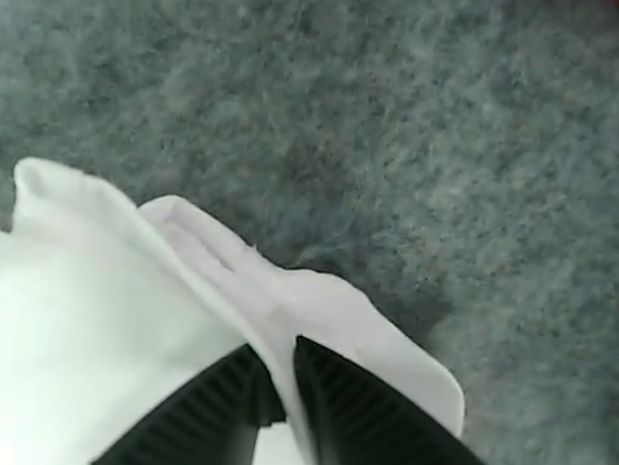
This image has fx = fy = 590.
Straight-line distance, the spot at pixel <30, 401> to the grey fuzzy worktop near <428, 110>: 5 inches.
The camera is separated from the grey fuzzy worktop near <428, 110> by 6 inches.
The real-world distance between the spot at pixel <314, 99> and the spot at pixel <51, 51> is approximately 3 inches.
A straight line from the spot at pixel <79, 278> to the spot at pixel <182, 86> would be 2 inches long.
